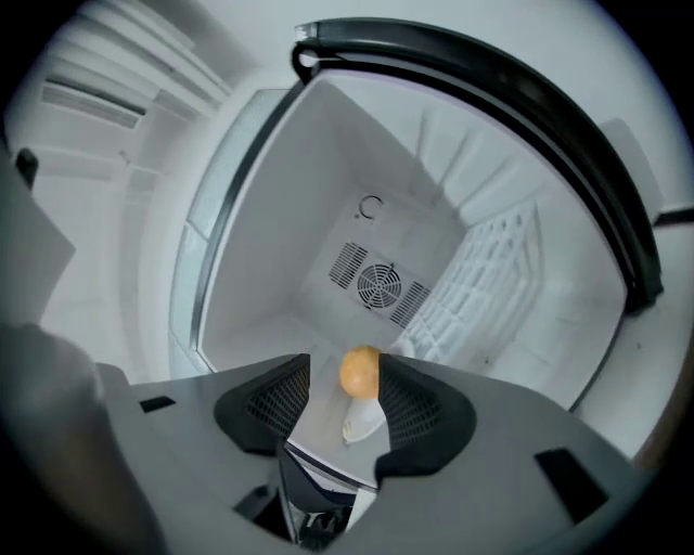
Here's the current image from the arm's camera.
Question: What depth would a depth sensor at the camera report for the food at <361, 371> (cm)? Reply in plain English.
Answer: The depth of the food at <361, 371> is 17.3 cm.

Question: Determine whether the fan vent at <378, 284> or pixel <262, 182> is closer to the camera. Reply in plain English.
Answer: From the camera's viewpoint, the closer of the fan vent at <378, 284> and pixel <262, 182> is pixel <262, 182>.

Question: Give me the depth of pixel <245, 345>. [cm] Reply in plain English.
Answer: Seen from the camera, pixel <245, 345> lies at a depth of 21.9 cm.

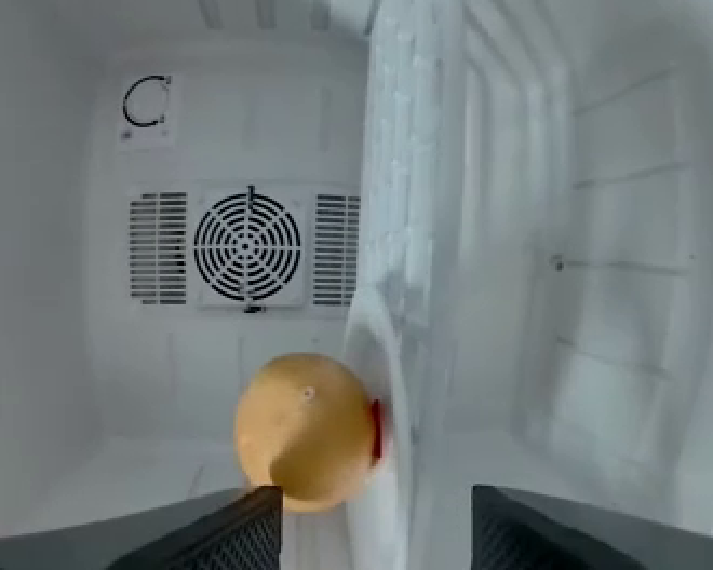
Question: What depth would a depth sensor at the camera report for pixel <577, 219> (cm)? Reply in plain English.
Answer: The depth of pixel <577, 219> is 22.2 cm.

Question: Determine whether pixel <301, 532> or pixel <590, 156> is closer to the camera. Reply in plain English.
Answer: From the camera's viewpoint, the closer of pixel <301, 532> and pixel <590, 156> is pixel <301, 532>.

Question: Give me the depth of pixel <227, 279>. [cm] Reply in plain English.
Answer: Seen from the camera, pixel <227, 279> lies at a depth of 24.3 cm.

